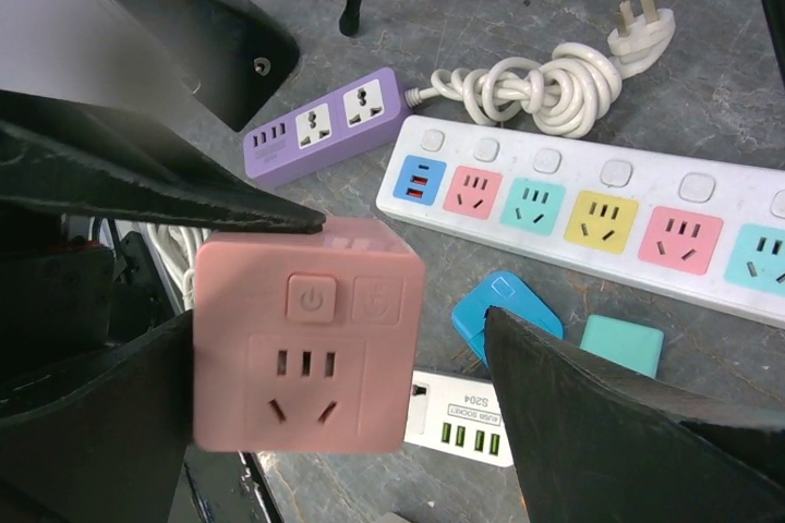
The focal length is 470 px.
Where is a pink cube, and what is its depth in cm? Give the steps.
Position in the image: (309, 299)
Edge pixels: (194, 332), (416, 336)
Span in the image = √((416 - 194)² + (336 - 332)²) = 222 px
Real span ≈ 5.8 cm
Depth = focal length · real span / span in the image = 470 · 5.8 / 222 = 12.3 cm
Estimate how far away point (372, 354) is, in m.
0.125
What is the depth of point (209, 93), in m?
0.449
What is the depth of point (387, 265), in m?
0.120
